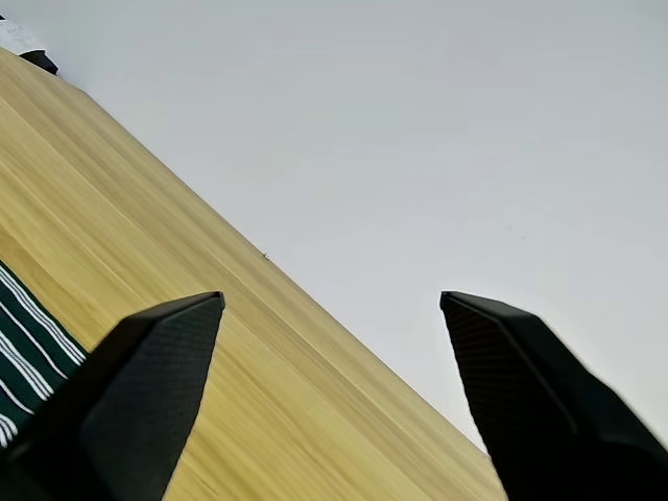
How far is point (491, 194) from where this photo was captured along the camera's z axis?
70.3cm

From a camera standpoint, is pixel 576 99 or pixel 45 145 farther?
pixel 576 99

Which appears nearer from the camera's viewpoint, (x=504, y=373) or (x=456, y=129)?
(x=504, y=373)

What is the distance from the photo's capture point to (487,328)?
7.4 cm

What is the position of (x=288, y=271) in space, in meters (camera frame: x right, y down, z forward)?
(-0.116, 0.003, 0.814)

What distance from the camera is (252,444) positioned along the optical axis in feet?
0.99

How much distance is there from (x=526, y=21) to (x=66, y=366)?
0.95m

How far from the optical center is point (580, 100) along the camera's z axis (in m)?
0.65

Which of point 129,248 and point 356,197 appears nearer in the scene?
point 129,248

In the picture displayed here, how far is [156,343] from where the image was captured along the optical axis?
68 millimetres

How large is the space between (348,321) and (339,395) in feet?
1.01

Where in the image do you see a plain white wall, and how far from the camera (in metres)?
[419, 104], 0.712 metres

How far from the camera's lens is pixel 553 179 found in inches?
26.61

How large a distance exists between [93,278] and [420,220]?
620 mm

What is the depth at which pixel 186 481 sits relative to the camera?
234 millimetres

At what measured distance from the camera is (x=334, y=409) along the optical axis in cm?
45.2

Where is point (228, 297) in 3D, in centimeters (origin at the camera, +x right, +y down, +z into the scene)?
(-16.8, 4.3, 50.2)

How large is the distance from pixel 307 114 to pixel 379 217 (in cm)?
30.3
